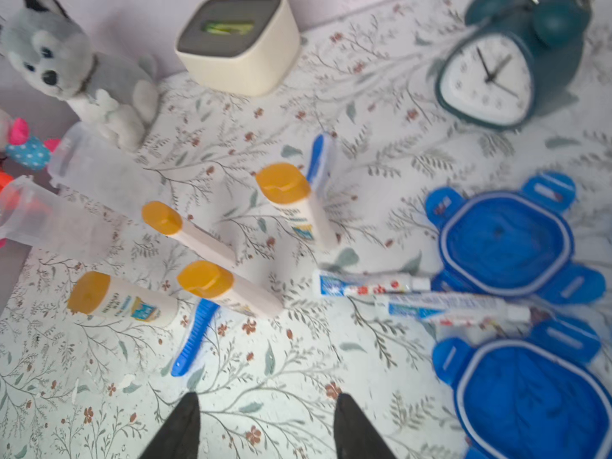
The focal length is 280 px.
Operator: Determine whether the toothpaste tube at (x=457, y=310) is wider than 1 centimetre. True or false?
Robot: True.
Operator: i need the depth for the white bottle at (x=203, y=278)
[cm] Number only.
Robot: 21.0
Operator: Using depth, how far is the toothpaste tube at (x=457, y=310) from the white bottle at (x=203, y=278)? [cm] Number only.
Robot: 19.8
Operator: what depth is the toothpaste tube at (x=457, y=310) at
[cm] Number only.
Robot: 22.2
